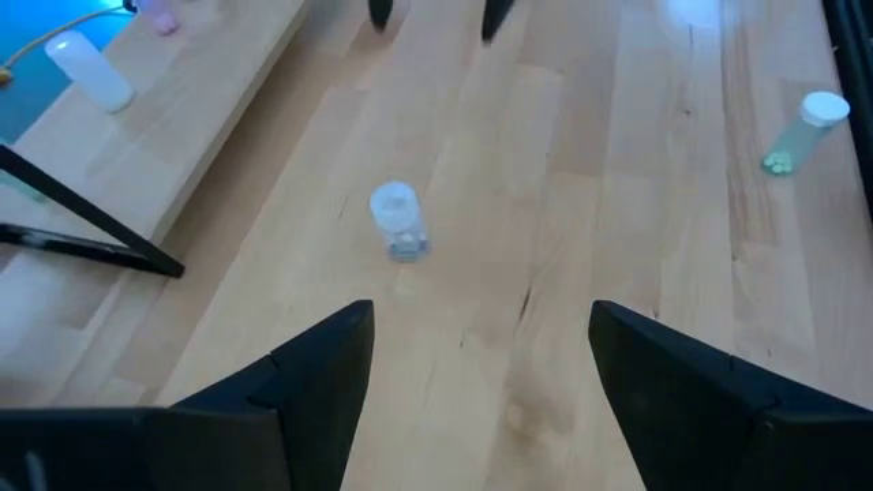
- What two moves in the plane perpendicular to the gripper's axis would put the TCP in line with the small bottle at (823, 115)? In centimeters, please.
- 24.7 cm to the right, 4.0 cm up
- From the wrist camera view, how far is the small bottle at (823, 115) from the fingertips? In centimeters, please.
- roughly 32.9 cm
